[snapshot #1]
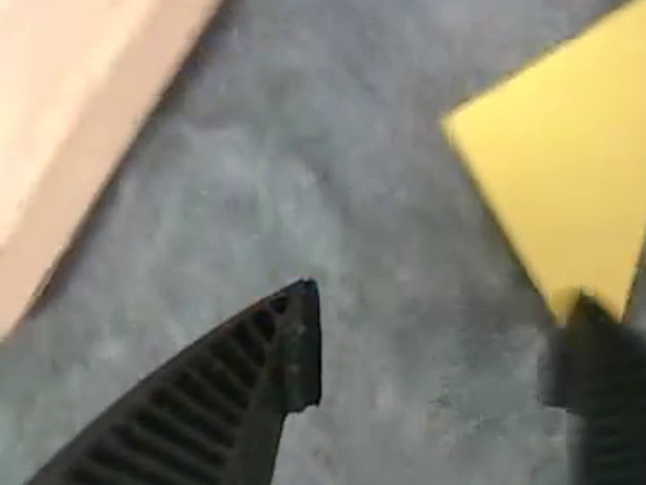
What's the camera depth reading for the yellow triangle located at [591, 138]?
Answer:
About 169 mm
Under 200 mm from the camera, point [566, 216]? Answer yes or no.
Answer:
Yes
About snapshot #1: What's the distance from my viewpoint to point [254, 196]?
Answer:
About 173 mm
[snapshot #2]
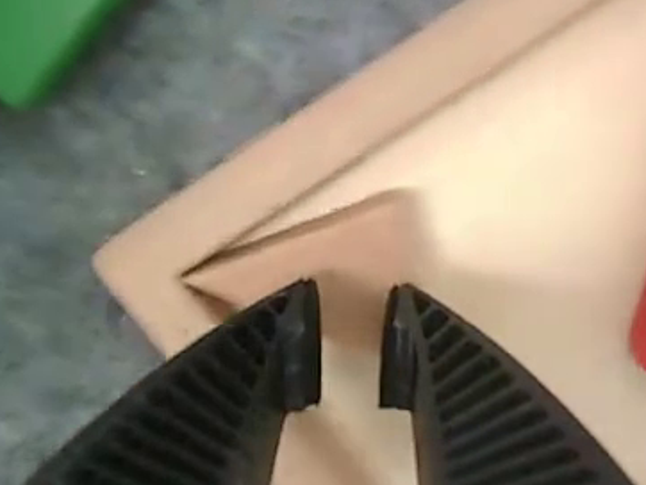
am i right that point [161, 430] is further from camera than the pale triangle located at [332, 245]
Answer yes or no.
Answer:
No
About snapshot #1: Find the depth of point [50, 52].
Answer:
About 162 mm
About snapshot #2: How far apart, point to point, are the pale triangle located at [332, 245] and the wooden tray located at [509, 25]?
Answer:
About 45 mm
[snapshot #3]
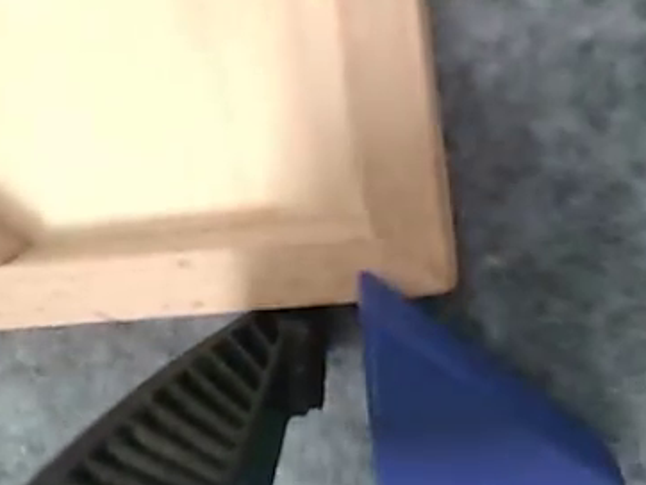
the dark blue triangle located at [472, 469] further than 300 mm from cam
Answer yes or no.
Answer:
No
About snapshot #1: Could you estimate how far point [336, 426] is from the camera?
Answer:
About 187 mm
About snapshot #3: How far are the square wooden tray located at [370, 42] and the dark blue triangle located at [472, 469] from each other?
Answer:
About 65 mm
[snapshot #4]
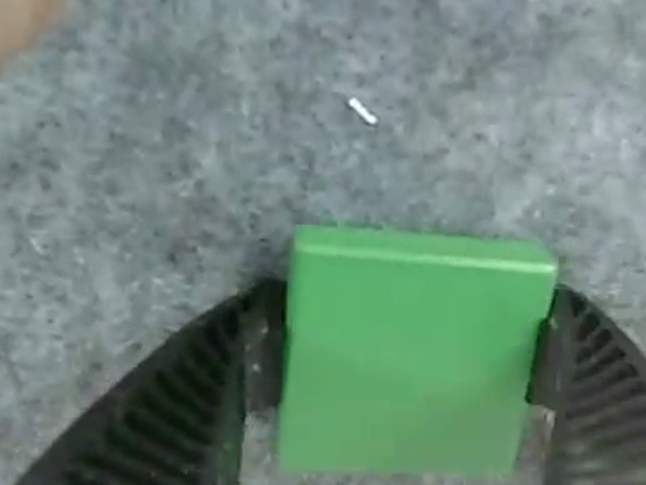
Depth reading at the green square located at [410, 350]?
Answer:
About 116 mm
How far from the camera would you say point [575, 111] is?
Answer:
About 115 mm
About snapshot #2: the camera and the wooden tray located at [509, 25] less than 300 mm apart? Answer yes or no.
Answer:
Yes
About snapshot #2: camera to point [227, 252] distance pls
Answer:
About 136 mm
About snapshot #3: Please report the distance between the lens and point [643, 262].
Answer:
About 112 mm
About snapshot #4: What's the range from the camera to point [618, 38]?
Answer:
About 110 mm
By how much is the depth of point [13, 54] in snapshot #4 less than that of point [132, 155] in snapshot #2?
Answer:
23 mm
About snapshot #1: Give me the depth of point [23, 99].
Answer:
About 165 mm
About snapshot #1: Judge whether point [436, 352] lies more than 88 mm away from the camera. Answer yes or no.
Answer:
Yes
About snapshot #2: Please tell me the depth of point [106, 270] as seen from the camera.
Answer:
About 131 mm
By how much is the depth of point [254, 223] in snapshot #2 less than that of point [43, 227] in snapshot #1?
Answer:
38 mm
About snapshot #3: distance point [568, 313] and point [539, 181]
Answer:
About 21 mm
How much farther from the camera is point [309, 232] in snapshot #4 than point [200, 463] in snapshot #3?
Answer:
21 mm
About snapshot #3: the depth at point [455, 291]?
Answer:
About 122 mm
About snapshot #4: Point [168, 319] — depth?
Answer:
About 130 mm
